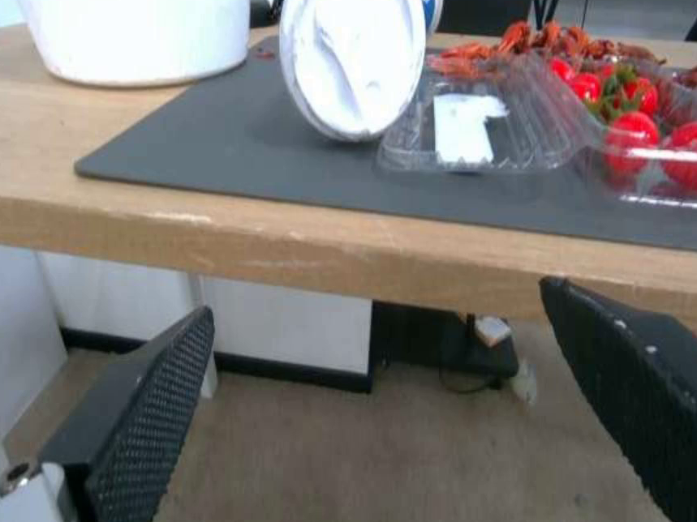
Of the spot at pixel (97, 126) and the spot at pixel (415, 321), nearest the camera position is the spot at pixel (97, 126).
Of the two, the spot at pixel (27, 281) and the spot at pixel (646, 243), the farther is the spot at pixel (27, 281).
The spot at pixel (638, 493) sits 37.1 in from the camera.
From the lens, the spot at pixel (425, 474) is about 36.9 in away.
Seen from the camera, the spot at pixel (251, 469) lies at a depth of 36.0 in.
